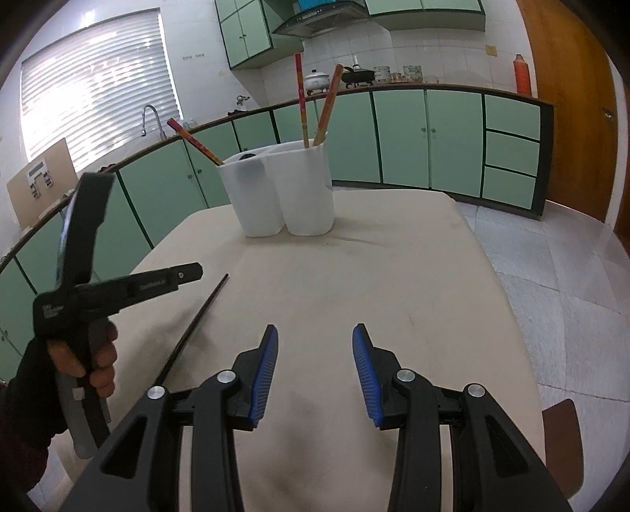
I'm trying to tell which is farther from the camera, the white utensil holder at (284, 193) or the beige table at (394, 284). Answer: white utensil holder
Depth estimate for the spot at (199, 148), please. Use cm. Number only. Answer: 26.2
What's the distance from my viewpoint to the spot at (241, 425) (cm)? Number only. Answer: 6.4
